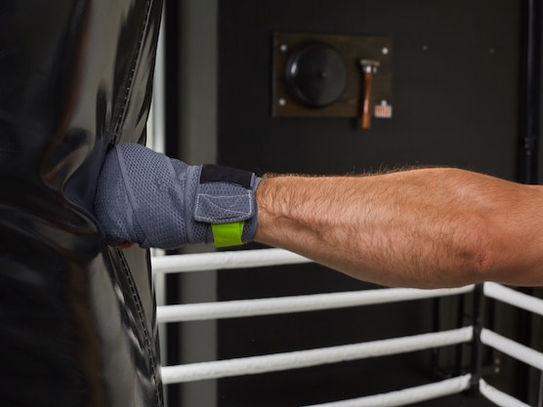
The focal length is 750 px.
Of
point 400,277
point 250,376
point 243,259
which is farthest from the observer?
point 250,376

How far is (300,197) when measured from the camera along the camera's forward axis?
0.91 meters

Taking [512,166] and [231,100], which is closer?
[231,100]

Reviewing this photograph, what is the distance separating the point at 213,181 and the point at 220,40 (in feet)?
4.24

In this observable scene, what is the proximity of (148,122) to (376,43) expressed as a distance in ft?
2.45

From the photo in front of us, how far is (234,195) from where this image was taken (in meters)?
0.89

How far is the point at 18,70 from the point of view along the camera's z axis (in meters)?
0.73

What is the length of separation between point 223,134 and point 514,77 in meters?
1.06

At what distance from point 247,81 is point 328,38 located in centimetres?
28

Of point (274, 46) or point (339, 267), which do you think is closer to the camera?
point (339, 267)

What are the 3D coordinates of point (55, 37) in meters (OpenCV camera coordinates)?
(-0.21, -0.16, 0.75)

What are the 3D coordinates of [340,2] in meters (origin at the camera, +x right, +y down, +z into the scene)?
(0.21, -0.60, 2.25)

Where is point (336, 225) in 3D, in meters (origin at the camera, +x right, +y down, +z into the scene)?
(0.08, 0.03, 0.90)

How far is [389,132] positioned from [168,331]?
3.03 ft

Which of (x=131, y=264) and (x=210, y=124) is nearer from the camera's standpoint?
(x=131, y=264)

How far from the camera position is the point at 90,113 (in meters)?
0.80

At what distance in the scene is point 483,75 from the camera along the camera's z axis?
249cm

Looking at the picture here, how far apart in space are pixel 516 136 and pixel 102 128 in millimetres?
2019

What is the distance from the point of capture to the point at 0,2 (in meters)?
0.70

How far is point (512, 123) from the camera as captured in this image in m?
2.56

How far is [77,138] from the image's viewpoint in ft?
2.59

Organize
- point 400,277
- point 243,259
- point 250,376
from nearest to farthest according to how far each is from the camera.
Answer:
1. point 400,277
2. point 243,259
3. point 250,376

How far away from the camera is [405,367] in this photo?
2488mm
